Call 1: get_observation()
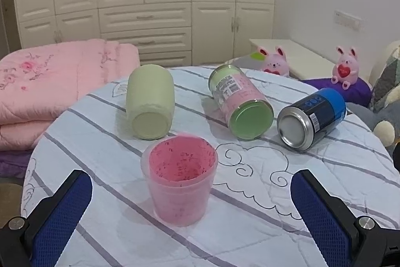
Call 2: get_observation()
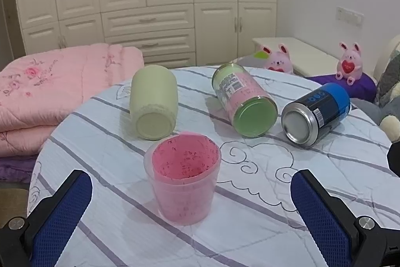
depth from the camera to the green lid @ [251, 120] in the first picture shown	12.5 in
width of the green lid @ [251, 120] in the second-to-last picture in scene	2.4 in
